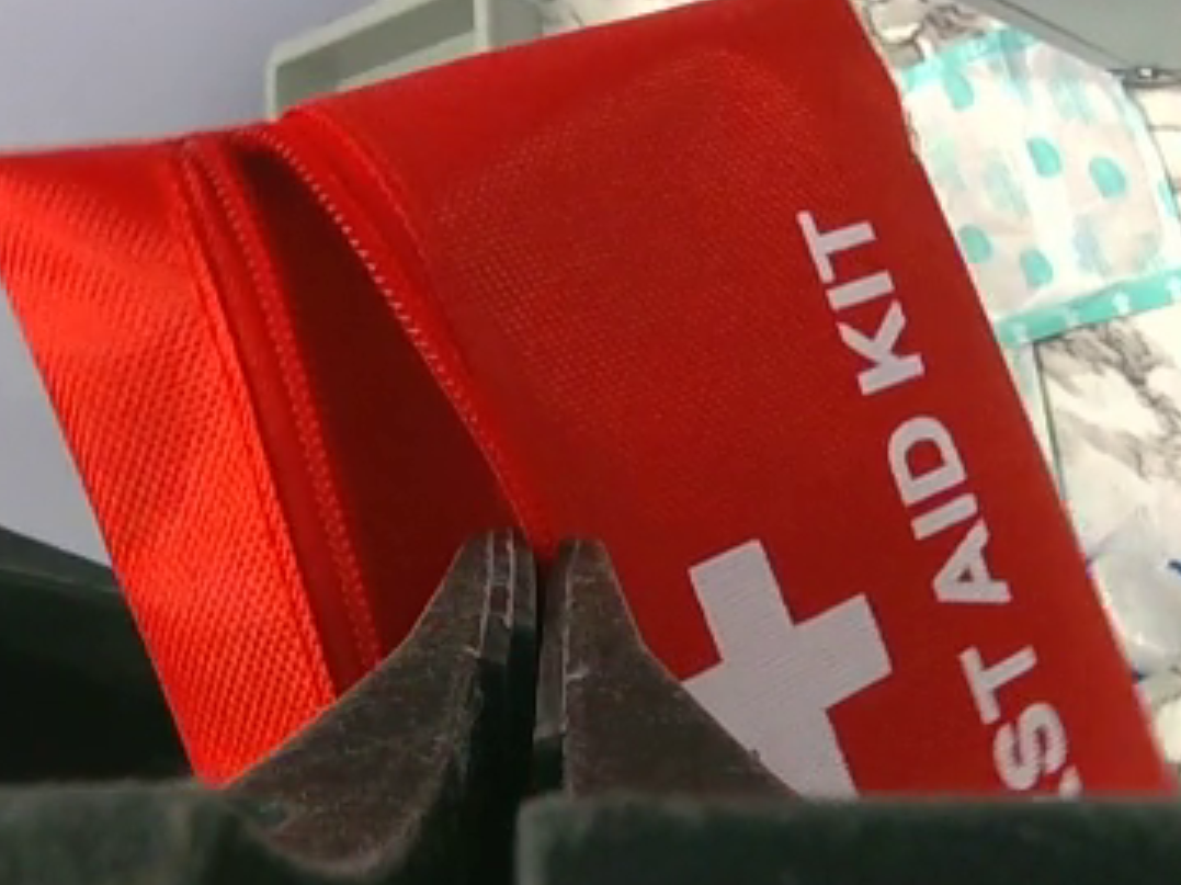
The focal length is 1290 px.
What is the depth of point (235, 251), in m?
0.136
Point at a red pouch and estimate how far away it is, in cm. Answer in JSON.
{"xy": [626, 287], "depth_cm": 15.1}
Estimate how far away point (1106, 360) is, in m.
0.346
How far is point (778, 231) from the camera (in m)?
0.163
